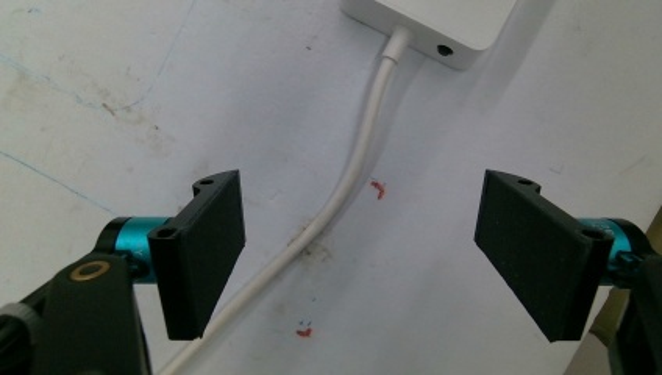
Out of the spot at pixel (509,188) and the spot at pixel (423,196), which is closer in? -> the spot at pixel (509,188)
Any idea how far the spot at pixel (509,188) is from the spot at pixel (67,142)? No need to be exact. -> 244 millimetres
Is the spot at pixel (639,105) less than 100 millimetres out from the lens? -> no
